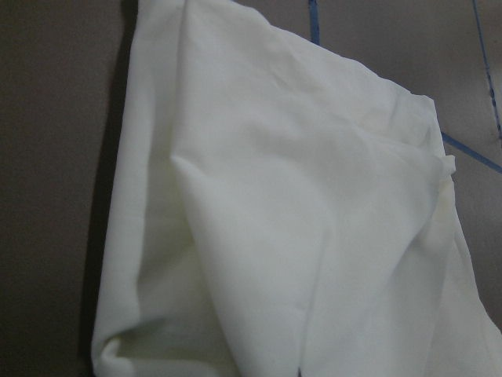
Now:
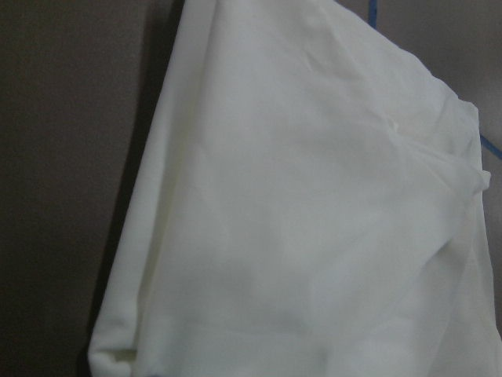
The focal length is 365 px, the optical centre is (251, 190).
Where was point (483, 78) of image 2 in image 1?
[435, 73]
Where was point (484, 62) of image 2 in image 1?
[434, 58]
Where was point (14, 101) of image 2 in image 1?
out of view
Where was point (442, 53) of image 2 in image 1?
[389, 55]
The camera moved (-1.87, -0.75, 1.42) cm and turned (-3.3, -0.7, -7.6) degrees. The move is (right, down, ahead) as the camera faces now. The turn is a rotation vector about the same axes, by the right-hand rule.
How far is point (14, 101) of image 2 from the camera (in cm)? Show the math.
Match in image 1: out of view, so can't triangulate
Depth by eye ≈ 12.0 cm
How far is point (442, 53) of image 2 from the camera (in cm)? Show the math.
Match in image 1: (389, 55)
Lens distortion: small
With the camera's turn undone = (389, 55) rotated by (3.3, 0.7, 7.6) degrees = (416, 50)
Shift in x = 416 - 442 = -26 px
Pixels from centre = 416 - 251 = 165 px
Depth = (focal length · move right - pixels from centre · move ahead) / shift = (365 · (-1.87) - 165 · 1.42) / (-26) = (-682.55 - 234.3) / (-26) = -916.85 / (-26) = 35.3 cm
